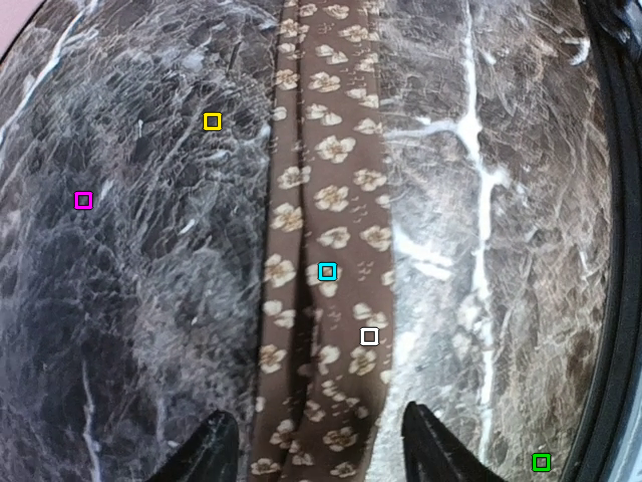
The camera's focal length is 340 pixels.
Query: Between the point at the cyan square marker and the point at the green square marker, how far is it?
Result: about 0.152m
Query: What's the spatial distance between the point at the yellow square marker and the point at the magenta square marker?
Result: about 0.064m
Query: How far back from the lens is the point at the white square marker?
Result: about 0.123m
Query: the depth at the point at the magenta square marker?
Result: about 0.121m
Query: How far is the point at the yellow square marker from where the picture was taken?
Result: about 0.132m
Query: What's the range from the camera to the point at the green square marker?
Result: about 0.125m
